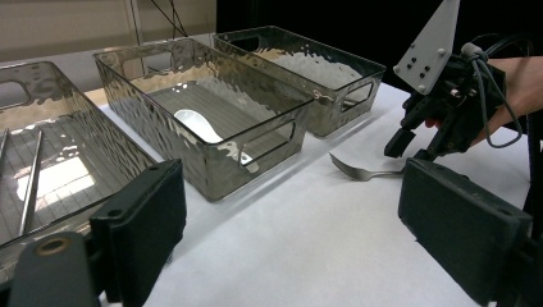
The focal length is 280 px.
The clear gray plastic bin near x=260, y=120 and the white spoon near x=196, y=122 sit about 3.8 inches from each other.
